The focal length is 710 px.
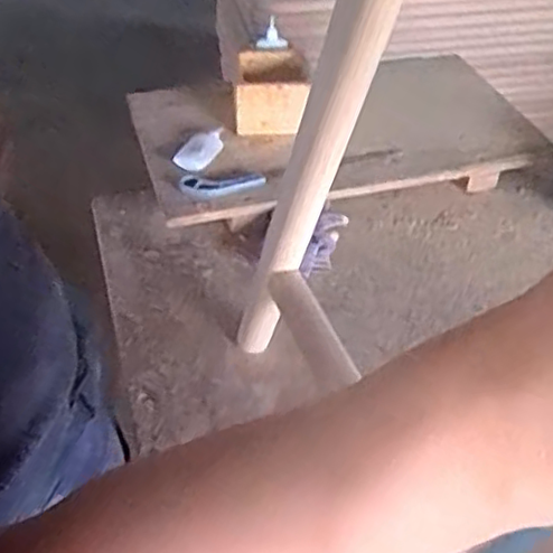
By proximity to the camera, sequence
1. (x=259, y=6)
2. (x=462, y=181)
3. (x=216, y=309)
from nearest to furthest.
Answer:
1. (x=216, y=309)
2. (x=462, y=181)
3. (x=259, y=6)

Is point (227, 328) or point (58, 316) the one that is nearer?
point (58, 316)

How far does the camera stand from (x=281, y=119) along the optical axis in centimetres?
103.8

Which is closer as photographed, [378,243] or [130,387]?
[130,387]

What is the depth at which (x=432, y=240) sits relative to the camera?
97.2cm

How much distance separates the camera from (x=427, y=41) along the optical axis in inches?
67.48

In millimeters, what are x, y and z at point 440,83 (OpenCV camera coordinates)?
(274, -323, 1195)

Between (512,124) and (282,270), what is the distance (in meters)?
0.593

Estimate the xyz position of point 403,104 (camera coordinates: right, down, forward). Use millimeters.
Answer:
(202, -274, 1139)

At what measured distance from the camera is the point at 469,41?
170.8cm

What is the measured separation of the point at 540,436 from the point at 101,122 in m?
2.766

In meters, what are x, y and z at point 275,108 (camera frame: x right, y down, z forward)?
(-0.001, -0.241, 1.027)

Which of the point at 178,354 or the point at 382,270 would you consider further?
the point at 382,270

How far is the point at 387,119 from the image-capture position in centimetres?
109.8

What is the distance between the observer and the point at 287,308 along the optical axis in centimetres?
69.8

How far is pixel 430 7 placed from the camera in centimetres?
165.3

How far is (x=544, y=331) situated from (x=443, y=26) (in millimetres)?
1648

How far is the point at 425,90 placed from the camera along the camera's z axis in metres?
1.179

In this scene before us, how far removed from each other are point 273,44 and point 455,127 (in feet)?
1.001

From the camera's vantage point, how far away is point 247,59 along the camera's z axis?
1.077m

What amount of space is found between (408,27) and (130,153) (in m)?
1.367

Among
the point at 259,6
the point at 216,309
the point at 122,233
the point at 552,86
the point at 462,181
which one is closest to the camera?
the point at 216,309

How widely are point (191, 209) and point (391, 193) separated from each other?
12.19 inches
